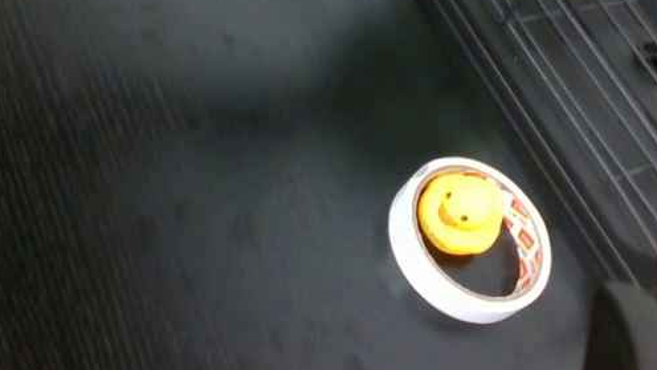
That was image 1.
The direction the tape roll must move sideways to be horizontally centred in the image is left.
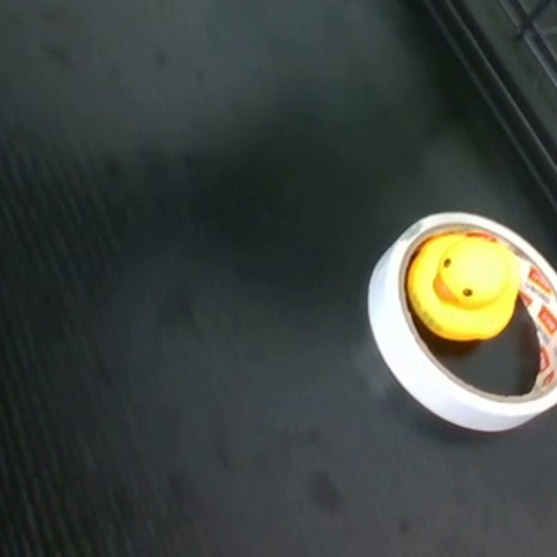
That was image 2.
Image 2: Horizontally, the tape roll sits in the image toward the right.
